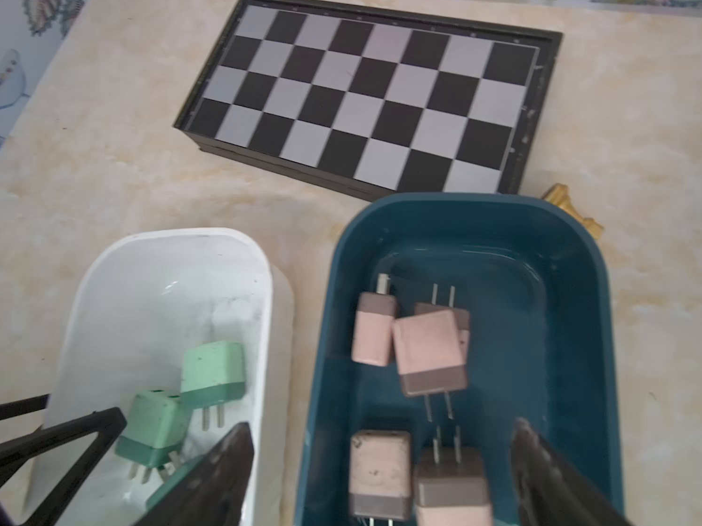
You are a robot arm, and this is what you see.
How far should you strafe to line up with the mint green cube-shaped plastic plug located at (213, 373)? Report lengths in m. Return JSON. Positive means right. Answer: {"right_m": -0.139}
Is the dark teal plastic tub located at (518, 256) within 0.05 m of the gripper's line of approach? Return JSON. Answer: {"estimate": false}
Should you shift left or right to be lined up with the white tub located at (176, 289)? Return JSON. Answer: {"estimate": "left"}
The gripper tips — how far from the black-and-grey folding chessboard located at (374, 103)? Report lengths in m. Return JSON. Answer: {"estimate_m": 0.269}
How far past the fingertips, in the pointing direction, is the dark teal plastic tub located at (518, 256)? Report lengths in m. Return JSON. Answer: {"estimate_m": 0.171}
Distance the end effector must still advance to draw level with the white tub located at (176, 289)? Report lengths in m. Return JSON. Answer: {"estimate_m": 0.195}
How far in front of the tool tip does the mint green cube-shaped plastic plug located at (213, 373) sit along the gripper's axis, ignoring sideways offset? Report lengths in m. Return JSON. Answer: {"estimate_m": 0.130}
